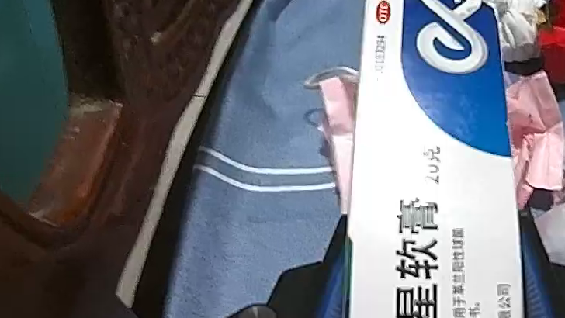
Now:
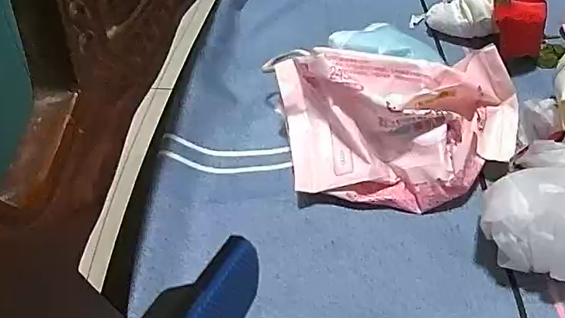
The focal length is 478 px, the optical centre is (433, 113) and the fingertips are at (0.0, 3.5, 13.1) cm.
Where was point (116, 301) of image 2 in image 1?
out of view
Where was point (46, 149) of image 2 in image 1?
[85, 161]
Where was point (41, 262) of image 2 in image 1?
[76, 283]
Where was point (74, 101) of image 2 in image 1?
[117, 111]
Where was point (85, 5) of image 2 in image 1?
[131, 8]
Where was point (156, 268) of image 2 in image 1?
[192, 289]
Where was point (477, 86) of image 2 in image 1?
[528, 113]
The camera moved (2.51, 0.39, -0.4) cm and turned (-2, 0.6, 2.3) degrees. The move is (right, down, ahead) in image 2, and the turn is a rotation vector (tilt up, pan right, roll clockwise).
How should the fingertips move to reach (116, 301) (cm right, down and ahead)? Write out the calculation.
Match in image 1: out of view, so can't triangulate
Estimated depth ≈ 17.8 cm
Right of the camera ≈ -15.2 cm
Down from the camera ≈ 9.0 cm
Offset = (right, down, depth) − fingertips = (-15.2, 9.0, 17.8) − (0.0, 3.5, 13.1) = (-15.2, 5.5, 4.7) cm
Between the fingers? no
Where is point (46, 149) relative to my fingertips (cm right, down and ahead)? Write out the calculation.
Match in image 1: (85, 161)
Lens distortion: too large to triangulate
Estimated depth ≈ 13.5 cm
Right of the camera ≈ -14.5 cm
Down from the camera ≈ 1.4 cm
Offset = (right, down, depth) − fingertips = (-14.5, 1.4, 13.5) − (0.0, 3.5, 13.1) = (-14.5, -2.1, 0.4) cm
Between the fingers? no
